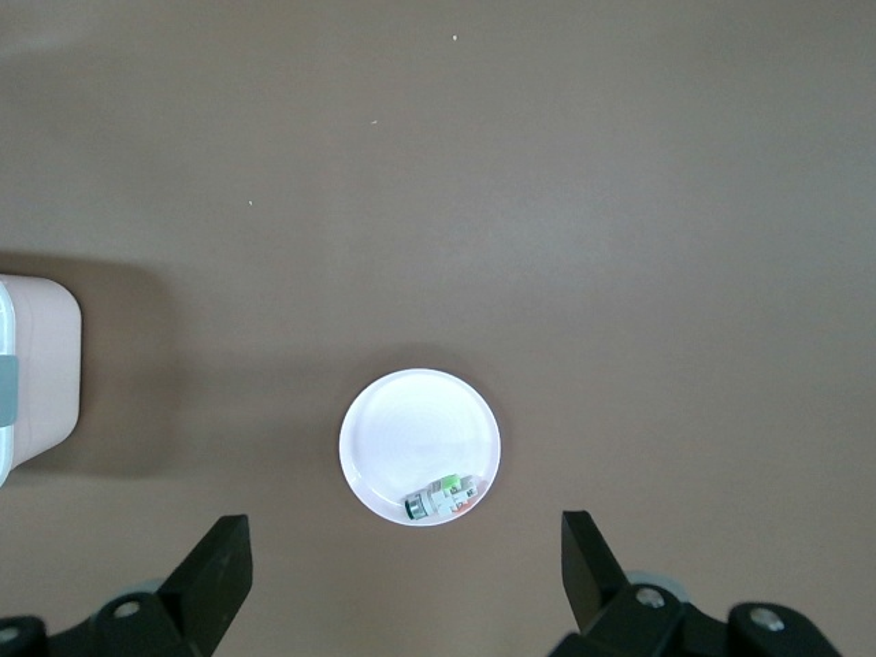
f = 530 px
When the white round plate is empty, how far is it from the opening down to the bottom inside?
1.4cm
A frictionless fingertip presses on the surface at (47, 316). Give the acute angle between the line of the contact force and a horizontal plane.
12 deg
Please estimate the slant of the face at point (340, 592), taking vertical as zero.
90 deg
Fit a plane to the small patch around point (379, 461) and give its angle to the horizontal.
2 deg
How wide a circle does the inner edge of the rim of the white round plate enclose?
17.0cm
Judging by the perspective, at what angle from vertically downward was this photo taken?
4 deg
